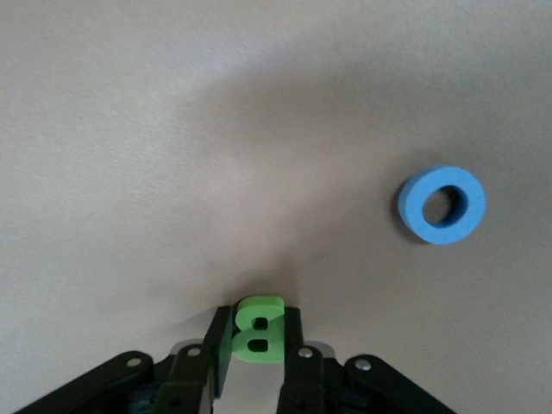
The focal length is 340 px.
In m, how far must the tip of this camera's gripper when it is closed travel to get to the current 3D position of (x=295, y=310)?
0.026

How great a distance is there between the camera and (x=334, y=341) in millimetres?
162

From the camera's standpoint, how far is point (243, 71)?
0.425 ft

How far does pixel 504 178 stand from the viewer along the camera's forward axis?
140mm

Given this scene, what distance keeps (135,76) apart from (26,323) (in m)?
0.130

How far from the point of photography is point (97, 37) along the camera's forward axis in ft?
0.416

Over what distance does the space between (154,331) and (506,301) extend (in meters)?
0.168

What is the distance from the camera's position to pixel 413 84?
13.0 cm

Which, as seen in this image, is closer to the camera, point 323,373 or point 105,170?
point 323,373

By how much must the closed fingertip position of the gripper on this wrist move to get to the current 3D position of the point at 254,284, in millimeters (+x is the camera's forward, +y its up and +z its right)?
(-10, 28, -1)

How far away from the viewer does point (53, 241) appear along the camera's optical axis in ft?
0.489

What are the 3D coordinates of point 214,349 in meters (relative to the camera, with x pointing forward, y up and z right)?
(0.124, -0.052, -0.024)

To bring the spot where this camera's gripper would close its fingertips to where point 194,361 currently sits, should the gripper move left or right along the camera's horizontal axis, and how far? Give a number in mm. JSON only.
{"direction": "left", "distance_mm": 18}

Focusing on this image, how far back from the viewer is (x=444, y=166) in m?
0.133

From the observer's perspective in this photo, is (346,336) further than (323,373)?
Yes

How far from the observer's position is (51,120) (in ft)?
0.443

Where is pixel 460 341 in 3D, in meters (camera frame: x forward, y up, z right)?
(0.161, -0.063, 0.088)

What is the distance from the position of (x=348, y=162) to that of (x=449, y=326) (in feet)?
0.310

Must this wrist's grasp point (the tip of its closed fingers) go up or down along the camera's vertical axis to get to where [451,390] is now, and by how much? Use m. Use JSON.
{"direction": "down", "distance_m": 0.029}

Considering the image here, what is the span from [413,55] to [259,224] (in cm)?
9.1

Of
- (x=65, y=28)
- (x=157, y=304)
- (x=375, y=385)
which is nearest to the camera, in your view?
(x=375, y=385)

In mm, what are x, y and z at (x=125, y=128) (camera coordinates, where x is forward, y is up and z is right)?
(136, 33, -63)

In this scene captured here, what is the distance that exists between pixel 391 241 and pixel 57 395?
130 mm

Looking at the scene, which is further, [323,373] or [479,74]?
[479,74]

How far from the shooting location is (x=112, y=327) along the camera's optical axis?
0.527 feet

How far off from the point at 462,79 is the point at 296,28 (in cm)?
6.8

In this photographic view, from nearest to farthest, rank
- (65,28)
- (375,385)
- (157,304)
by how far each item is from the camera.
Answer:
1. (375,385)
2. (65,28)
3. (157,304)
